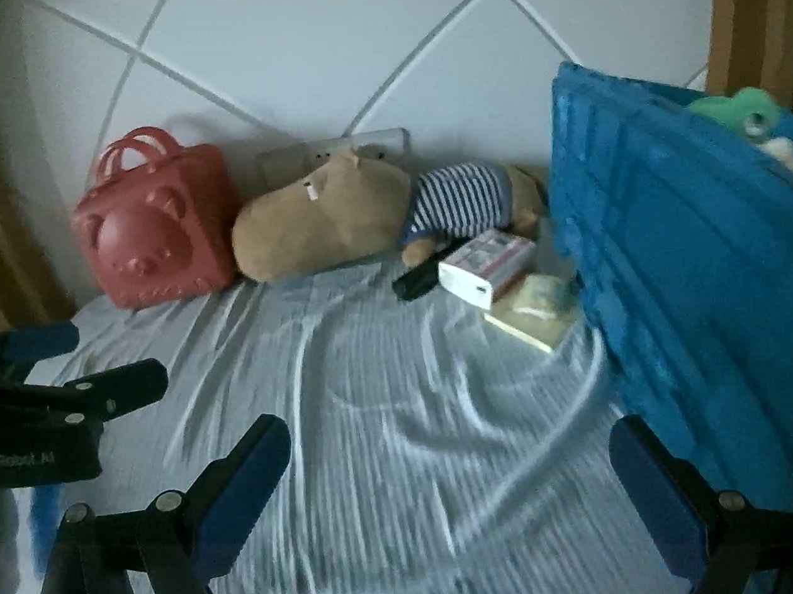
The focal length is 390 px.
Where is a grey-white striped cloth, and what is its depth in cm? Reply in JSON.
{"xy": [459, 199], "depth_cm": 54.4}
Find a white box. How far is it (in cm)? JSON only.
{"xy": [481, 270], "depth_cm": 49.6}
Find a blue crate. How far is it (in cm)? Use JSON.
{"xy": [778, 350], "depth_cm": 12.9}
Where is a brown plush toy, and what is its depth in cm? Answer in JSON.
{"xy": [355, 208], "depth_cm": 49.8}
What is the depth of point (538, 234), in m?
0.615
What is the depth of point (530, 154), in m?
0.661
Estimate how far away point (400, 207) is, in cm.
52.3
